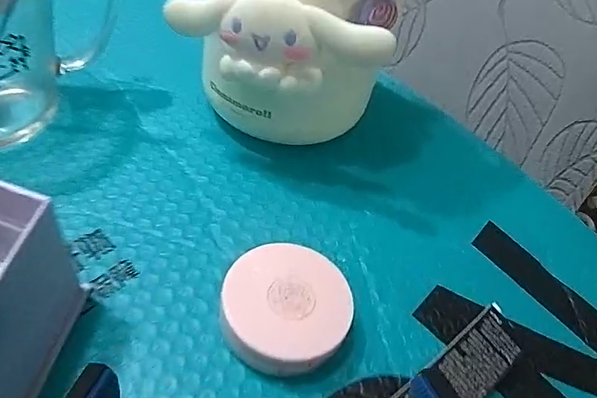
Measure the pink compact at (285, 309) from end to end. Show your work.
Real span ≈ 4.9 cm
Edge pixels: (220, 309), (353, 309)
Apparent span = 353 - 220 = 133 px
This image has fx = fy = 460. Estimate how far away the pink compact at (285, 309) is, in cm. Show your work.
Depth = focal length * real span / apparent span = 460 * 4.9 / 133 = 16.9 cm
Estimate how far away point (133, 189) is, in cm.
21.8
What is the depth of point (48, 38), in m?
0.20
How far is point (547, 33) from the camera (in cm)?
29.9
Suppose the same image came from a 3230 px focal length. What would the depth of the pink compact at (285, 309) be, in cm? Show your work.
Depth = focal length * real span / apparent span = 3230 * 4.9 / 133 = 119.0 cm
